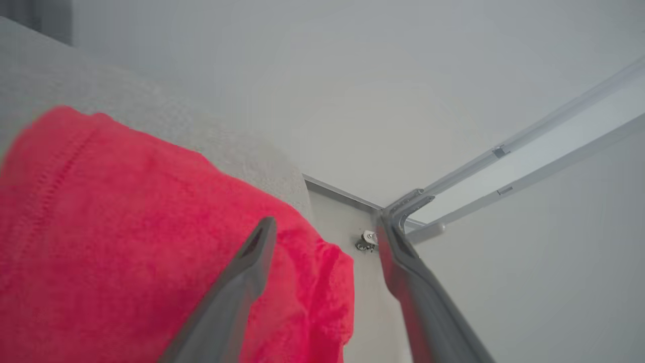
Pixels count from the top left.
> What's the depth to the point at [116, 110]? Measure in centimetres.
17.0 cm
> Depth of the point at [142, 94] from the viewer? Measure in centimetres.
19.4 cm
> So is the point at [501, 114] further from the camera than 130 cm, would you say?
No
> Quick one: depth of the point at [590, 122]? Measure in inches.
21.5 in
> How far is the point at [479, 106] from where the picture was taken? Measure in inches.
21.8 in
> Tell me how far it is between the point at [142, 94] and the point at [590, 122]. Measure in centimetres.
84.0 cm
